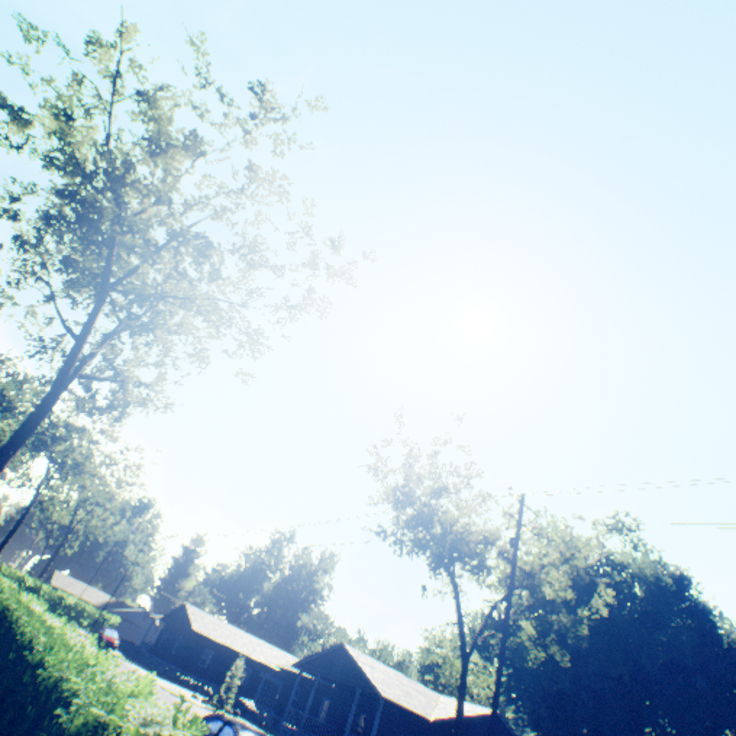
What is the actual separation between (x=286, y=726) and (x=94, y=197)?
36.9 m

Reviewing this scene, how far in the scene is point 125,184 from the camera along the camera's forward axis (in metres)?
18.0

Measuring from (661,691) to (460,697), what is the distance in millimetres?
28751

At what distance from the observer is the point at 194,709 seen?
29.3 meters

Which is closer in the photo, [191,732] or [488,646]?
[191,732]

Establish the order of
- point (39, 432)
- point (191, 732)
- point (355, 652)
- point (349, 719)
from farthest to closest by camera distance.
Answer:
point (39, 432)
point (355, 652)
point (349, 719)
point (191, 732)

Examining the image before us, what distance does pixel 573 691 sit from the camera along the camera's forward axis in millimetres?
43523

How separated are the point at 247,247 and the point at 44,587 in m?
73.3

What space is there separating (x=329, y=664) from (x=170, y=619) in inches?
1233

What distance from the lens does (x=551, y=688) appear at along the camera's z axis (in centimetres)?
4302

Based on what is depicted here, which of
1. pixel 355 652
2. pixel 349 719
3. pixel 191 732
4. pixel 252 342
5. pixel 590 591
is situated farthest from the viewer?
pixel 590 591

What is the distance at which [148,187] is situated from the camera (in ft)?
62.0

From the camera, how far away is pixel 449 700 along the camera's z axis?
120 feet

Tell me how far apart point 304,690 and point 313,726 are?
267 inches

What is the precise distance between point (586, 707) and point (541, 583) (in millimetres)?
26765

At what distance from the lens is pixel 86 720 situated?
4.32 meters

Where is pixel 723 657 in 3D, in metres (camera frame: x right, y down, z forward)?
(32.41, 26.14, 44.21)

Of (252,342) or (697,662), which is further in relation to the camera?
(697,662)

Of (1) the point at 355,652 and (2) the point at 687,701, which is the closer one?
(1) the point at 355,652

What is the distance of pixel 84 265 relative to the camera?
23.6 meters

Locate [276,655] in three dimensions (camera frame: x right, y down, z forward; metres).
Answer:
(-11.05, 33.82, 56.49)

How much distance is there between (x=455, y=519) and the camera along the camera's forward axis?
94.1 ft

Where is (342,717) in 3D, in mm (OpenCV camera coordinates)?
(-2086, 27365, 37832)
